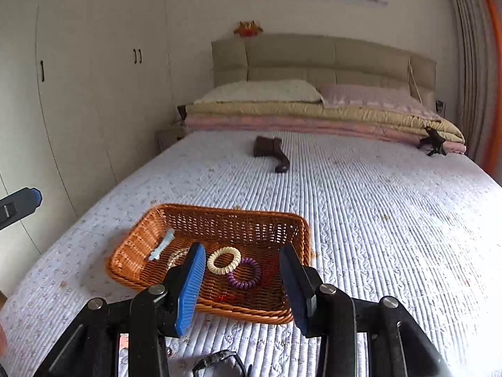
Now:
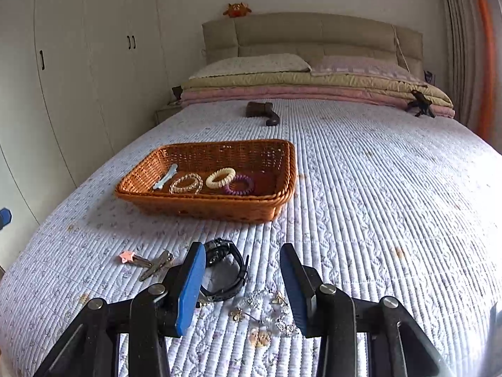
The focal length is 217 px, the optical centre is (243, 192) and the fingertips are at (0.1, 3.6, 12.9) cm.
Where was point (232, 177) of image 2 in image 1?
[237, 263]
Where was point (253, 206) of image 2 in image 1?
[260, 319]
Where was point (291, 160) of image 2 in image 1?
[305, 240]
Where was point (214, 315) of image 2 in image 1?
out of view
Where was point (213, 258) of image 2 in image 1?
[215, 359]
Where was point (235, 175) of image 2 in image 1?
[240, 260]
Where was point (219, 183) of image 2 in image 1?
[222, 269]
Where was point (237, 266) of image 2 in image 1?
[239, 371]
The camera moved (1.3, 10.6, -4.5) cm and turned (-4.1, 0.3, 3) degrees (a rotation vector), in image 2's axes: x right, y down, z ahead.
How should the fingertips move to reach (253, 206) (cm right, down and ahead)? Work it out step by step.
Same point in image 1: (260, 319)
Lens distortion: too large to triangulate
Depth ≈ 26.4 cm
Right of the camera = (x - centre x) * depth / focal length = (253 - 243) * 26.4 / 217 = 1.2 cm
Down from the camera = (y - centre y) * depth / focal length = (206 - 192) * 26.4 / 217 = 1.7 cm
From the fingertips = (right, down, depth) - fingertips = (1.2, 1.7, 26.4) - (0.1, 3.6, 12.9) = (1.1, -1.9, 13.5) cm
Between the fingers? no
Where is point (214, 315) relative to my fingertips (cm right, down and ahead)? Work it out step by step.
Same point in image 1: out of view, so can't triangulate
Depth ≈ 20.4 cm
Right of the camera ≈ -3.2 cm
Down from the camera ≈ 13.1 cm
From the fingertips = (right, down, depth) - fingertips = (-3.2, 13.1, 20.4) - (0.1, 3.6, 12.9) = (-3.3, 9.5, 7.5) cm
Between the fingers? no
